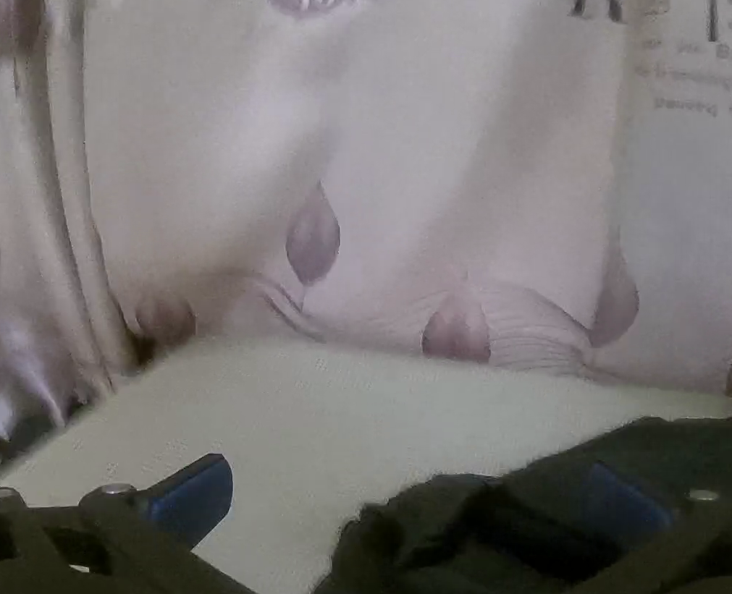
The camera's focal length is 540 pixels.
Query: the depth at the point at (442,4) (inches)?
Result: 13.6 in
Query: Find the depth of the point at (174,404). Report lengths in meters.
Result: 0.409 m
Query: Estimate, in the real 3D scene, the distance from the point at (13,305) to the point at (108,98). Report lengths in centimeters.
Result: 44.5 cm
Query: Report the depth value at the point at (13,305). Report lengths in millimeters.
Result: 664 mm
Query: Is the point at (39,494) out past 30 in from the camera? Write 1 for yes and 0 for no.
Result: 0
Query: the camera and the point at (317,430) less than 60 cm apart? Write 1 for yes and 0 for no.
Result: 1
